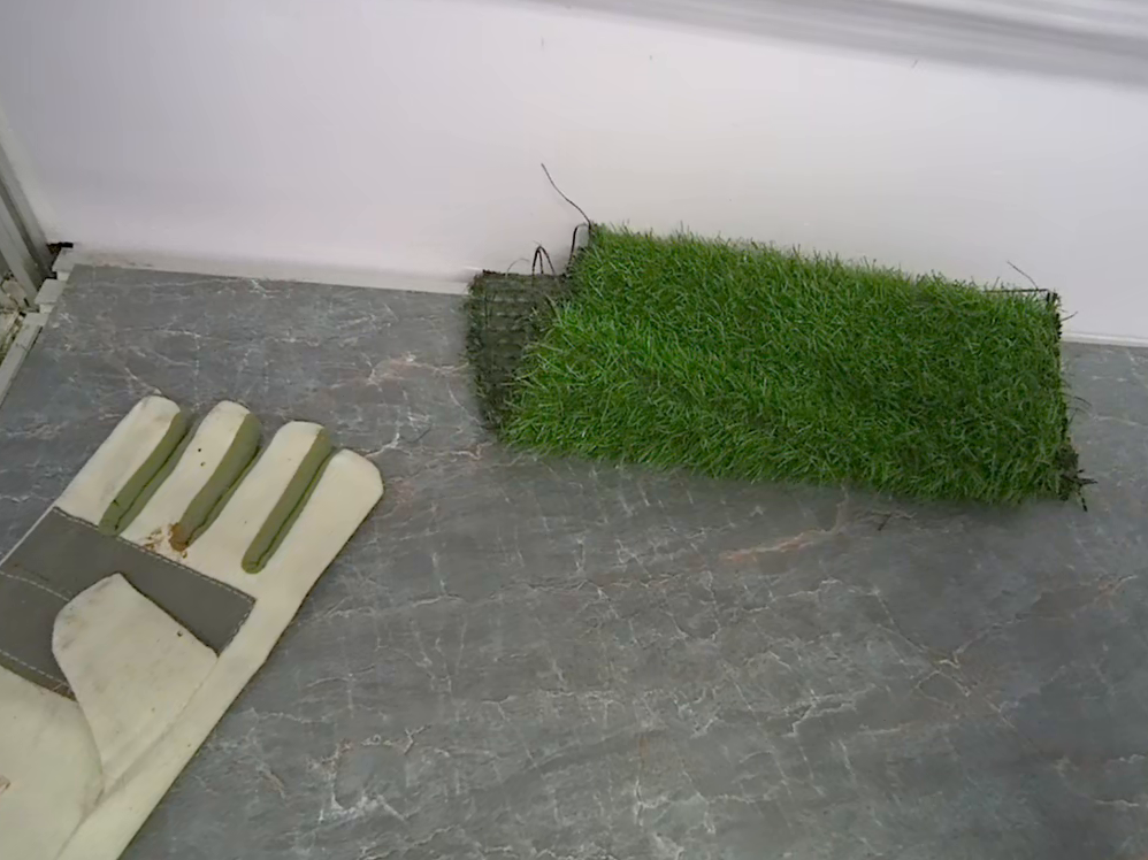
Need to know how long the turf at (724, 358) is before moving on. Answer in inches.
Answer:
14.9 inches
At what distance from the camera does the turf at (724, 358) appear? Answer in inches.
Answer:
18.4 inches
